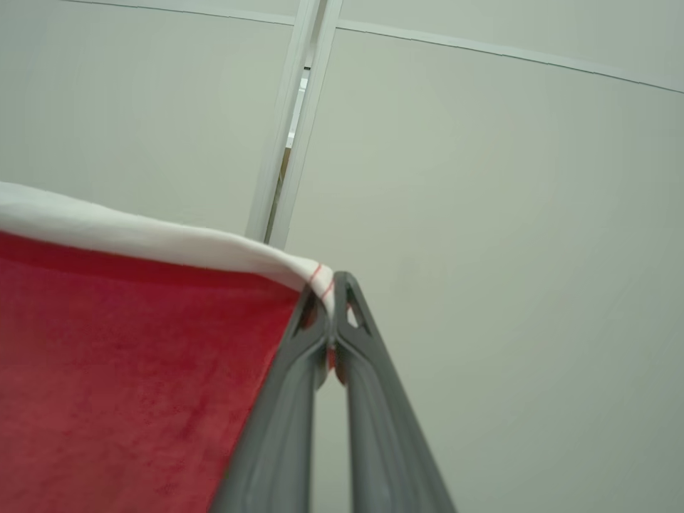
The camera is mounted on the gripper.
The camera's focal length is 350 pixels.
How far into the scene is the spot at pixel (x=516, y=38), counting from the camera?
around 0.745 m
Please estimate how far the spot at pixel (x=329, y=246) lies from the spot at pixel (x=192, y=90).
around 0.473 m
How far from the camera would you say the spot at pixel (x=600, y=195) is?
around 0.708 m
